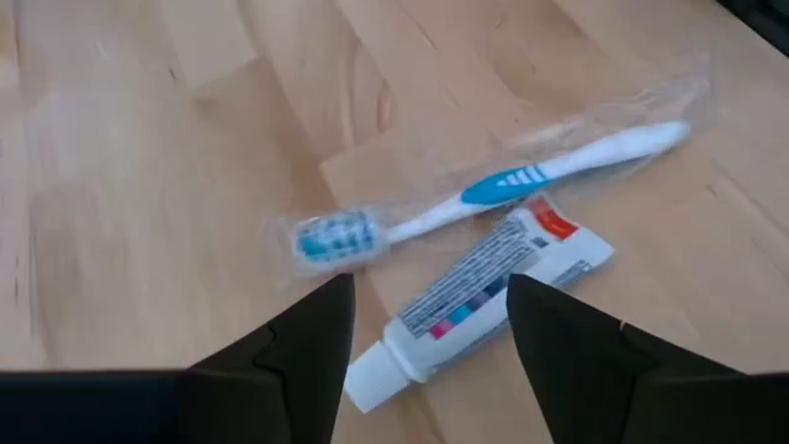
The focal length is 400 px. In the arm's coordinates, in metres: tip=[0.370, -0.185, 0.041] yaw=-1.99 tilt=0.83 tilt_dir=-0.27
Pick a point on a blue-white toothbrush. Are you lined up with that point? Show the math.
Blue-white toothbrush: at (493, 191)
Where the gripper would land if lowered vertically: (441, 317)
Gap right in the picture ~ 0.023 m
Gap up in the picture ~ 0.050 m
Picture right, in the arm's axes = (cos(yaw), sin(yaw)) = (cos(-1.99), sin(-1.99)) = (-0.407, -0.913)
Picture up, in the arm's axes = (-sin(yaw), cos(yaw)) = (0.913, -0.407)
Move = gap right * picture right + gap up * picture up = 0.023 * (-0.407, -0.913) + 0.050 * (0.913, -0.407) = (0.036, -0.041) m
New position = tip + move = (0.370, -0.185) + (0.036, -0.041) = (0.406, -0.226) m
Distance to move = sqrt(0.036**2 + (-0.041)**2) = 0.055 m
Lined up (within 0.02 m)? 0.055 >= 0.02, so no
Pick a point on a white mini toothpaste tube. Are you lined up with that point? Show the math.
White mini toothpaste tube: at (483, 300)
Where the gripper would land if lowered vertically: (441, 317)
Gap right in the picture ~ 0.015 m
Gap up in the picture ~ 0.006 m
Picture right, in the arm's axes = (cos(yaw), sin(yaw)) = (cos(-1.99), sin(-1.99)) = (-0.407, -0.913)
Picture up, in the arm's axes = (-sin(yaw), cos(yaw)) = (0.913, -0.407)
Move = gap right * picture right + gap up * picture up = 0.015 * (-0.407, -0.913) + 0.006 * (0.913, -0.407) = (-0.001, -0.016) m
New position = tip + move = (0.370, -0.185) + (-0.001, -0.016) = (0.369, -0.201) m
Distance to move = sqrt((-0.001)**2 + (-0.016)**2) = 0.016 m
Lined up (within 0.02 m)? 0.016 < 0.02, so yes
